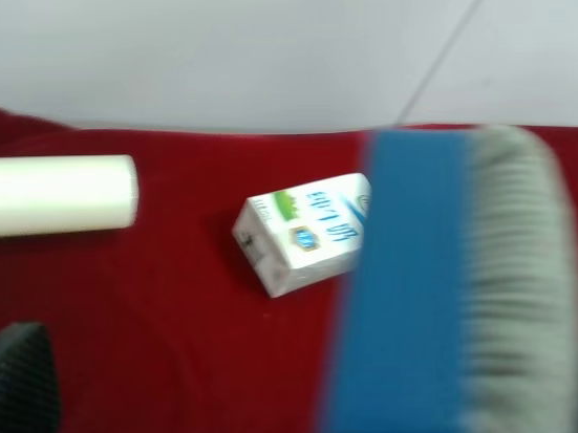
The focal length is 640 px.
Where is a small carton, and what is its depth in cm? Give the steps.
Position in the image: (298, 234)
Endpoints: (293, 188), (326, 277)
Apparent span = √((326 − 293)² + (277 − 188)²) = 95 px
Real span ≈ 6.9 cm
Distance from the camera = focal length × real span ÷ apparent span = 640 × 6.9 ÷ 95 = 46.5 cm
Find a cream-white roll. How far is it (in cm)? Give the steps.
Position in the image: (35, 195)
Endpoints: (48, 156), (50, 232)
Apparent span = √((50 − 48)² + (232 − 156)²) = 76 px
Real span ≈ 4.9 cm
Distance from the camera = focal length × real span ÷ apparent span = 640 × 4.9 ÷ 76 = 41.3 cm
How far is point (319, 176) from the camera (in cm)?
55.7
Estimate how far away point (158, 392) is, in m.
0.381
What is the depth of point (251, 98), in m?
0.561
